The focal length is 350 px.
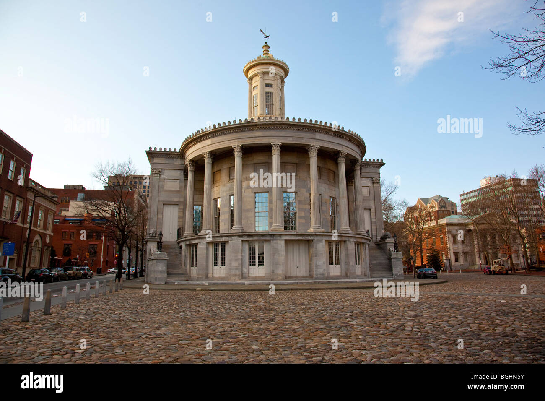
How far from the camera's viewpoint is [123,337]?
8047mm

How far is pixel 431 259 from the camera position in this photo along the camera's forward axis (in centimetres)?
6844

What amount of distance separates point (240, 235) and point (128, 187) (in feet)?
63.9

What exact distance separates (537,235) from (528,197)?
9725 mm

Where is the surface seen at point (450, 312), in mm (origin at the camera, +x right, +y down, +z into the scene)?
(5851, 3664, 11453)

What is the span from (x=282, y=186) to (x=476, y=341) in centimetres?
2684

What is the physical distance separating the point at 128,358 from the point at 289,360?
2788 mm

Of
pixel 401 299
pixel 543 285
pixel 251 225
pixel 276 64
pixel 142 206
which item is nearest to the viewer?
pixel 401 299

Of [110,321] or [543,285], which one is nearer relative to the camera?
[110,321]

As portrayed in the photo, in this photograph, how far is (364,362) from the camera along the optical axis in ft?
18.7

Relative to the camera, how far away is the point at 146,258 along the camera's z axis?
3509 centimetres

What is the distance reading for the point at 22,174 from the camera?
45312 millimetres

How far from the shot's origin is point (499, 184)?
167 feet

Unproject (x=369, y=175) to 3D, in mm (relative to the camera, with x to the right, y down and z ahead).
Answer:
(12604, -3226, 45156)

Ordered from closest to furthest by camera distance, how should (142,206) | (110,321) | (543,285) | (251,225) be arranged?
(110,321)
(543,285)
(251,225)
(142,206)

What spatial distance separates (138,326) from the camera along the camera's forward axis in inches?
379

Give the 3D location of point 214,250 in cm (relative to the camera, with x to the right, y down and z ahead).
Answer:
(-545, 466, 3278)

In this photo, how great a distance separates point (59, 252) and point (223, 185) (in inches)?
2338

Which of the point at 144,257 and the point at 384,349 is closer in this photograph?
the point at 384,349

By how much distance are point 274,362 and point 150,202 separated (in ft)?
121

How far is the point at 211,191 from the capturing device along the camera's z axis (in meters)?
34.4

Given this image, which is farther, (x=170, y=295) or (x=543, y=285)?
(x=543, y=285)

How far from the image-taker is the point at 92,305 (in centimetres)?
1518
